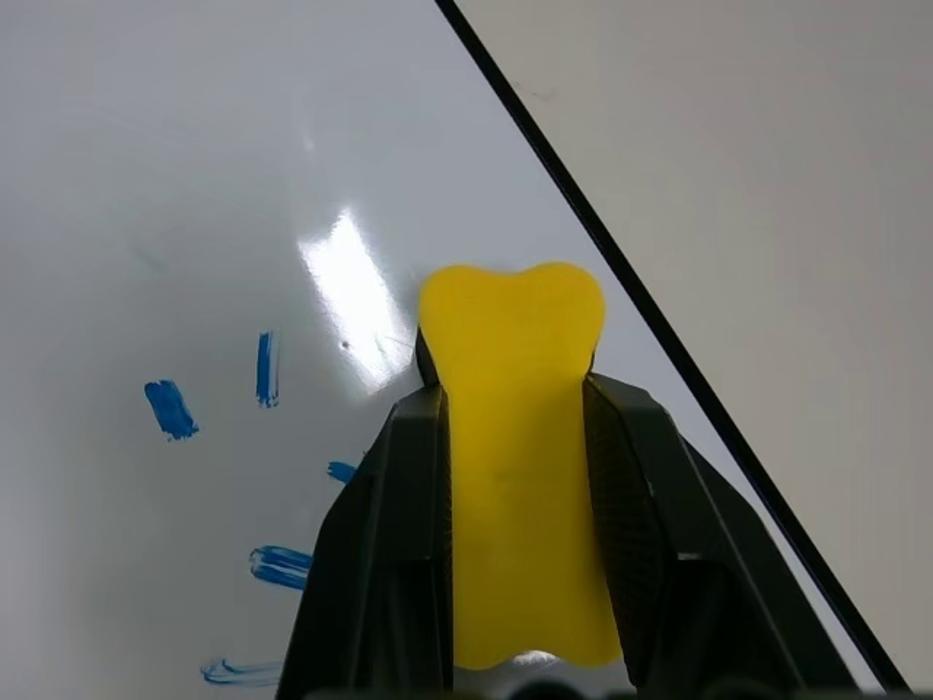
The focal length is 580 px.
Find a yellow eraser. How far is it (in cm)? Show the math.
Location: (510, 339)
Edge pixels: (510, 275), (527, 649)
Size in the image = √((527 − 510)² + (649 − 275)²) = 374 px
True size ≈ 5.9 cm
Distance = focal length × true size ÷ size in the image = 580 × 5.9 ÷ 374 = 9.1 cm
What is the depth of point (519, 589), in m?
0.087
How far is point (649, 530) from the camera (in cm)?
6.6
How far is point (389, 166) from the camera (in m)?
0.120
